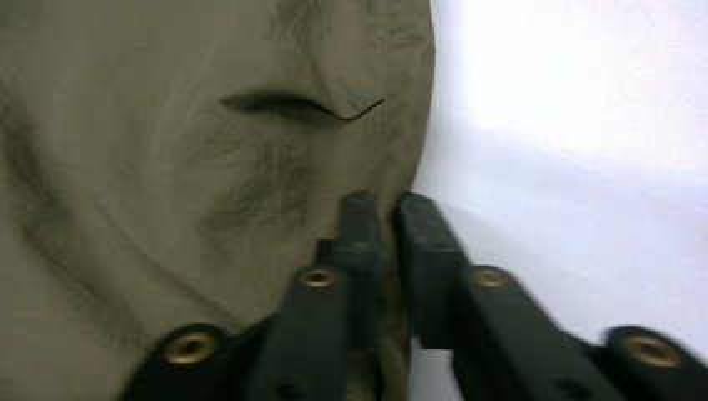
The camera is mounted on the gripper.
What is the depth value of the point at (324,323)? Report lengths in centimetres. Approx. 6 cm.
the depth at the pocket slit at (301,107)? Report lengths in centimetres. Approx. 15 cm.
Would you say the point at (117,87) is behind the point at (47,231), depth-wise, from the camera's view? Yes.
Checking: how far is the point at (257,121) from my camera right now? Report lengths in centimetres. Approx. 14 cm.
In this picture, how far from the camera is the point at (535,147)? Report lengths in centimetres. Approx. 14 cm.
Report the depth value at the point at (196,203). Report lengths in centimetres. Approx. 13 cm.
